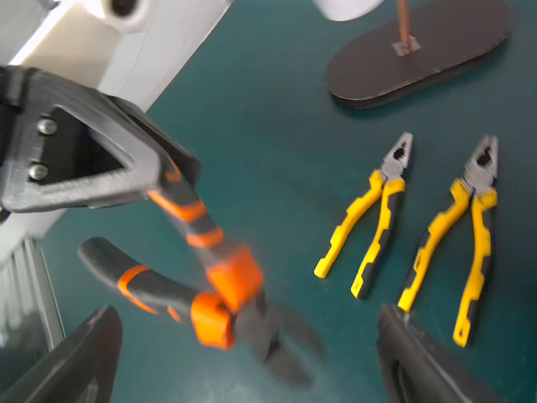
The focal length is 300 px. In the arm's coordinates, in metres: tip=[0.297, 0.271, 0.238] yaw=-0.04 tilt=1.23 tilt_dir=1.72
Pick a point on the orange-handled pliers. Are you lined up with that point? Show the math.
Orange-handled pliers: pixel (220, 280)
Going straight down, the gripper lands at: (371, 400)
Error right in the picture ≈ -0.016 m
Error up in the picture ≈ 0.020 m
Picture right, in the arm's axes = (cos(yaw), sin(yaw)) = (cos(-0.04), sin(-0.04)) = (0.999, -0.040)
Picture up, in the arm's axes = (-sin(yaw), cos(yaw)) = (0.040, 0.999)
Move = error right × picture right + error up × picture up = -0.016 × (0.999, -0.040) + 0.020 × (0.040, 0.999) = (-0.015, 0.021) m
Goal = tip + move = (0.297, 0.271) + (-0.015, 0.021) = (0.282, 0.292) m
Length of the move = √((-0.015)² + 0.021²) = 0.026 m
Lined up (within 0.02 m)? 0.026 ≥ 0.02, so no
